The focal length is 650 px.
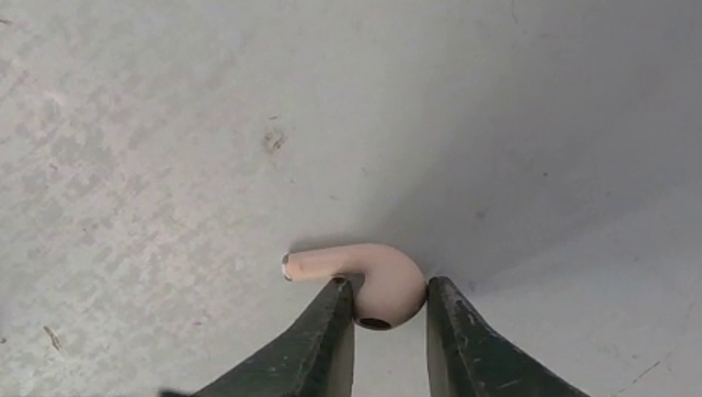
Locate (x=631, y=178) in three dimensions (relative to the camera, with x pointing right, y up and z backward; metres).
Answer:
(0.060, 0.004, -0.134)

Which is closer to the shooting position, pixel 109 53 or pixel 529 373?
pixel 529 373

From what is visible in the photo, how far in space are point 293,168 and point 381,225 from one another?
0.075 feet

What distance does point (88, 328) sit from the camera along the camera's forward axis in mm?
159

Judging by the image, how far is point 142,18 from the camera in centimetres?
12.3

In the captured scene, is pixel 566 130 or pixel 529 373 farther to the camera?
pixel 566 130

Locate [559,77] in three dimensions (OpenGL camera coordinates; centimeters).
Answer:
(4.1, 2.4, -12.5)

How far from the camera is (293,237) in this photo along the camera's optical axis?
0.145 metres

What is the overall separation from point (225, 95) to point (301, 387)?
0.065m

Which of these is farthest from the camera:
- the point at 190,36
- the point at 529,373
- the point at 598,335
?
the point at 598,335

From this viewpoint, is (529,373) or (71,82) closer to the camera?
(529,373)

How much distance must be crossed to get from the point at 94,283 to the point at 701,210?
137 mm

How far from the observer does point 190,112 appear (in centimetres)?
13.1

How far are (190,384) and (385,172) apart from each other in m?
0.078

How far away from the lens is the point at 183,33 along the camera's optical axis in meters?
0.124

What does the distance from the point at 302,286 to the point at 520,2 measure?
0.078 metres

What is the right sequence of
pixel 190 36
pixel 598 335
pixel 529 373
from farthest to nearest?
pixel 598 335 → pixel 190 36 → pixel 529 373

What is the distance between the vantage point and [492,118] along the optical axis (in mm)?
129

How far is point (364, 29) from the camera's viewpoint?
12.2 centimetres

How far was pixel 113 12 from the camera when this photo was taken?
123 millimetres

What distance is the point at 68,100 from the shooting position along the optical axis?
5.17 inches

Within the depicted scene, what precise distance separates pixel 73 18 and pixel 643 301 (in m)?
0.136

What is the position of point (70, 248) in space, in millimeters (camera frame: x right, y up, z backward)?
(-62, -11, -148)
